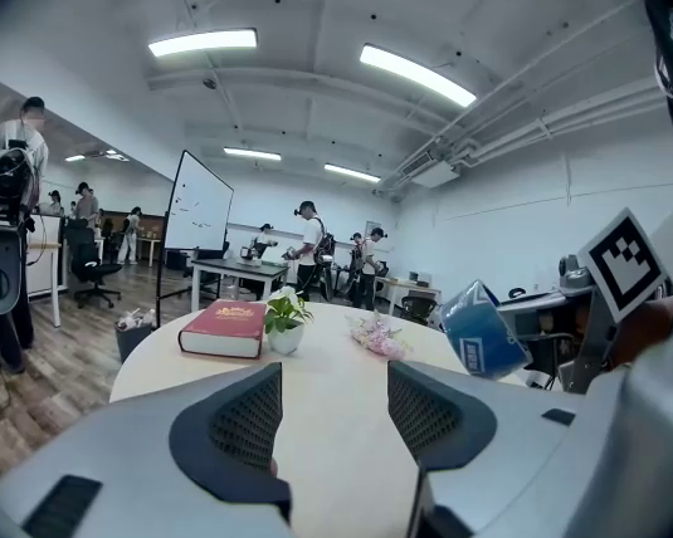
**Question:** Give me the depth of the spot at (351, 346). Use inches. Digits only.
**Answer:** 20.6

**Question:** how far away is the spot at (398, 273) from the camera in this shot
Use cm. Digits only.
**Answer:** 511.8

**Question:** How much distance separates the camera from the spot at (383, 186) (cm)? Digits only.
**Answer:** 516.8

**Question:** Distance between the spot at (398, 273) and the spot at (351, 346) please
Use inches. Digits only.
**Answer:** 192.3

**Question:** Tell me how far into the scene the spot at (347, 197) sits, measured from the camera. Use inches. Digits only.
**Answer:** 211.1

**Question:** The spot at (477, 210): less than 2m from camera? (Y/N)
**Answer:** N

